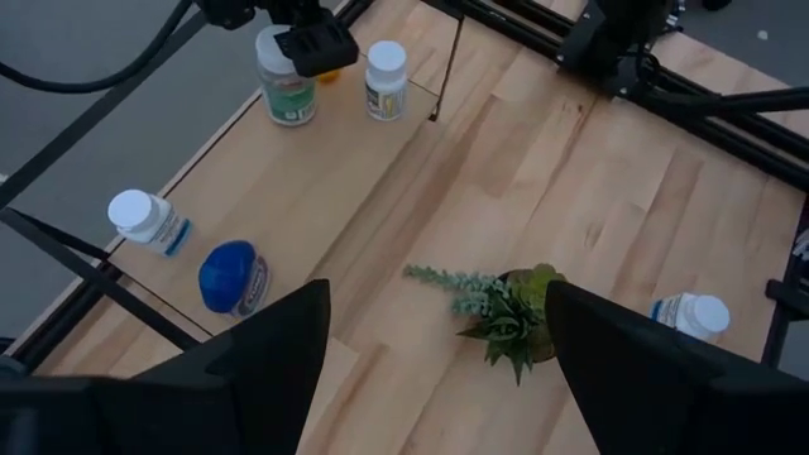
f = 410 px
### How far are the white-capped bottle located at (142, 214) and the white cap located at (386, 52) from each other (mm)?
Going straight from the white-capped bottle located at (142, 214) to the white cap located at (386, 52) covers 302 mm.

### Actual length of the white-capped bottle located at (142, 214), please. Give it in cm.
In the real world, the longest dimension of the white-capped bottle located at (142, 214) is about 8.0 cm.

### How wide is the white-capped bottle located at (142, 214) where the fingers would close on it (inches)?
The real width of the white-capped bottle located at (142, 214) is roughly 1.9 in.

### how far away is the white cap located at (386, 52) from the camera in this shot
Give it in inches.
The z-distance from the camera to the white cap located at (386, 52) is 18.1 in.

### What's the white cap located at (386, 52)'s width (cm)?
A grasp on the white cap located at (386, 52) requires a jaw opening of about 4.2 cm.

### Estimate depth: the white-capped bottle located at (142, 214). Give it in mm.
The camera sees the white-capped bottle located at (142, 214) at a depth of 384 mm.

